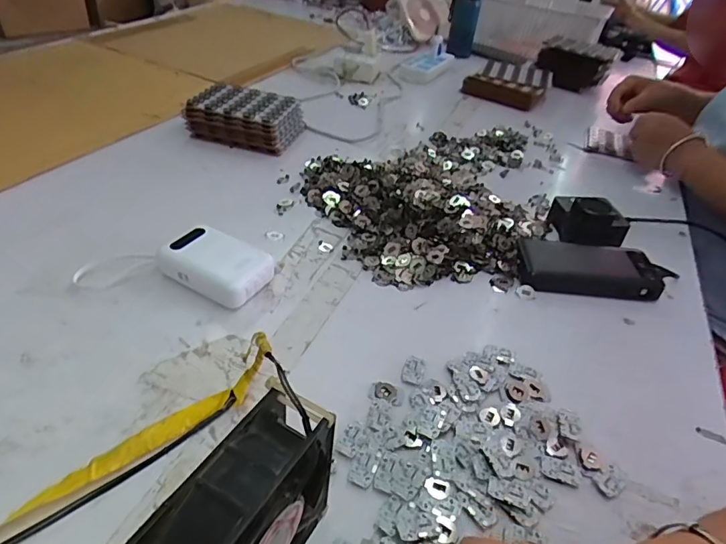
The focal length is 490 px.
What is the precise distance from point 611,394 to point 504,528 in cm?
17.9

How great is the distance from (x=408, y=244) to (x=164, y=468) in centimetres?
33.9

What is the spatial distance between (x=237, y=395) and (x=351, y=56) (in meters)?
0.859

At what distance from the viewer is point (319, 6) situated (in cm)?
158.1

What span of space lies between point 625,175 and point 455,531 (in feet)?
2.434

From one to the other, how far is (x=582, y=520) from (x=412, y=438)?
0.133 m

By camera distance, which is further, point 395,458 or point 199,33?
point 199,33

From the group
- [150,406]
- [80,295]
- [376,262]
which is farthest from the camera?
[376,262]

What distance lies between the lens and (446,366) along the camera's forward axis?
0.445 meters

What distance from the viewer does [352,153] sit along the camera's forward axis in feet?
2.546

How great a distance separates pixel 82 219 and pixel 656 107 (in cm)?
99.8

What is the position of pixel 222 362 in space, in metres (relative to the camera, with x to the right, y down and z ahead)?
(-0.126, 0.080, 0.432)

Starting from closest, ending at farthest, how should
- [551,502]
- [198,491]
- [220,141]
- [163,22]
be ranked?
[198,491]
[551,502]
[220,141]
[163,22]

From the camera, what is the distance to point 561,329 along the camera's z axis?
50.6 centimetres

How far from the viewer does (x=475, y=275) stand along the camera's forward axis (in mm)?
554

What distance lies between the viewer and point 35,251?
1.722 feet

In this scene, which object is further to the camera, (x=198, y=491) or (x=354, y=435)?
(x=354, y=435)

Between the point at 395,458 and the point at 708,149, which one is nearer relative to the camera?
the point at 395,458

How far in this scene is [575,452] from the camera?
388mm

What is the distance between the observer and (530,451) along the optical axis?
384 millimetres

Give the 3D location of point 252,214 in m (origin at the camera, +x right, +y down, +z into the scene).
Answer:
(-0.137, -0.072, 0.600)

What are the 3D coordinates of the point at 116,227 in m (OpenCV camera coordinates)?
(-0.286, -0.052, 0.563)

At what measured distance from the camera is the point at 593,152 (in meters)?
0.881
